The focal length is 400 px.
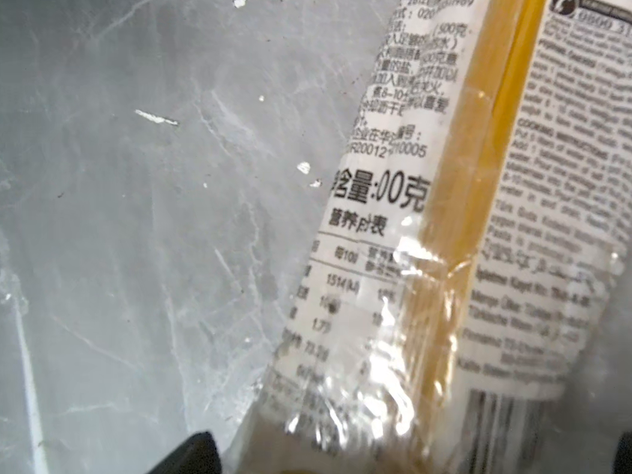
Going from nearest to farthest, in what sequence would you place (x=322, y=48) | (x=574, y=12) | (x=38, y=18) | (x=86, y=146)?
(x=574, y=12) < (x=322, y=48) < (x=86, y=146) < (x=38, y=18)

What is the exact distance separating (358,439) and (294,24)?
0.433 ft

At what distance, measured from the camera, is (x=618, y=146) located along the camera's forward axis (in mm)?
81

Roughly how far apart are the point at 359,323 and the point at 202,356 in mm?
70

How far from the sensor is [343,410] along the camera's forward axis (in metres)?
0.090

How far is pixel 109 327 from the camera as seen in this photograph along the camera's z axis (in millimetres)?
158

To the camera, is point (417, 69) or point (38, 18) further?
point (38, 18)

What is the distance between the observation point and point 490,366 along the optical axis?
0.080 m

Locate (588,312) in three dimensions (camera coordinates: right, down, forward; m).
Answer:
(0.062, 0.016, 0.080)

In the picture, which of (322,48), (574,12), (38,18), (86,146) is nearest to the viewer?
(574,12)

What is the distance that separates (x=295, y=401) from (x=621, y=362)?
8.7 centimetres

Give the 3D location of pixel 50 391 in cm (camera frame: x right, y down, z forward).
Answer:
(-8.4, 4.8, 16.1)

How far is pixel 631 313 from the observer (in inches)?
3.81

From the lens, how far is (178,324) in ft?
0.487

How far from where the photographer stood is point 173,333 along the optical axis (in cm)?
14.9

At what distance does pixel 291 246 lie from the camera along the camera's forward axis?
138 millimetres

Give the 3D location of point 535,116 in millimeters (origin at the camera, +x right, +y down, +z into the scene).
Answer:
(52, -27, 85)

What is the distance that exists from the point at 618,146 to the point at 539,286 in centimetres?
3.8

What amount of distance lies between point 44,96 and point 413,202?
6.49 inches

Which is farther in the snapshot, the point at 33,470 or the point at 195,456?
the point at 33,470

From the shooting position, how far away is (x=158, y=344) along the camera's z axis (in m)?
0.150

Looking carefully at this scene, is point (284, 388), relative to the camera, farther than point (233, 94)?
No

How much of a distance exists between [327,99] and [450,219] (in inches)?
2.95
